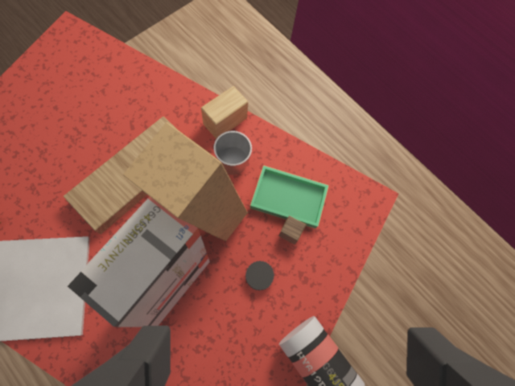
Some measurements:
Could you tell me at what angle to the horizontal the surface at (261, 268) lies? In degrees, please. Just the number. 0
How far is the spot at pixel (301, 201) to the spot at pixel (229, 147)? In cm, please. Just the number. 11.7
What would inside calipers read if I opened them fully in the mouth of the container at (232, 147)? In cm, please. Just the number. 4.3
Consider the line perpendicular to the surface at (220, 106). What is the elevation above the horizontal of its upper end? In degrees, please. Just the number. 90
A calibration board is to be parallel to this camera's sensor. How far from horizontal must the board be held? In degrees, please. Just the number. 19
